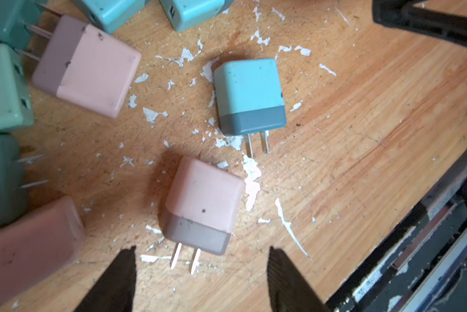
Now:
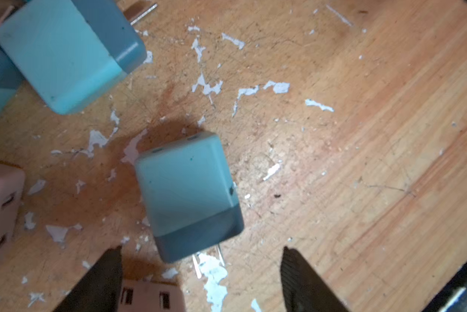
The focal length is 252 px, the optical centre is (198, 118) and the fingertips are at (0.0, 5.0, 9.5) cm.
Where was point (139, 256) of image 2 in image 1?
[203, 146]
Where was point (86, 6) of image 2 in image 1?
out of view
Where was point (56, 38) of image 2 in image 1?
out of view
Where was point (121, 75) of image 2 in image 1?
[220, 8]
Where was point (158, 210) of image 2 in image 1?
[237, 95]
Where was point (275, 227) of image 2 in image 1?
[295, 147]
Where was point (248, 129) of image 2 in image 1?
[283, 73]
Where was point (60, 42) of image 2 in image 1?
out of view
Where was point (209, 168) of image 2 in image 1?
[270, 76]
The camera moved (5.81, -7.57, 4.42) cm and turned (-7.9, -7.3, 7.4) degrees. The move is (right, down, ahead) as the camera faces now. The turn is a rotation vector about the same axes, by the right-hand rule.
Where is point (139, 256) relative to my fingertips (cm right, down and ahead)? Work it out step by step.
Match in image 1: (203, 146)
Lens distortion: small
Corrected for the turn = (203, 146) rotated by (7.9, 7.3, -7.4) degrees = (237, 108)
Disparity in y = 108 - 256 = -148 px
Pixels from centre = 108 - 118 = -10 px
Depth = (focal length * move down - pixels from centre * move ahead) / disparity = (252 * (-7.57) - (-10) * 4.42) / (-148) = (-1907.64 - (-44.2)) / (-148) = -1863.44 / (-148) = 12.6 cm
Right of the camera ≈ -2.9 cm
Down from the camera ≈ 6.5 cm
Offset = (right, down, depth) - fingertips = (-2.9, 6.5, 12.6) - (0.0, 5.0, 9.5) = (-2.9, 1.5, 3.1) cm
Would closing now pinch that exact spot? no
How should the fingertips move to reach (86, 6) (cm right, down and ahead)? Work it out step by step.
Match in image 1: out of view, so can't triangulate
Depth ≈ 9.9 cm
Right of the camera ≈ -4.4 cm
Down from the camera ≈ -4.1 cm
Offset = (right, down, depth) - fingertips = (-4.4, -4.1, 9.9) - (0.0, 5.0, 9.5) = (-4.4, -9.1, 0.4) cm
Would closing now pinch that exact spot? no
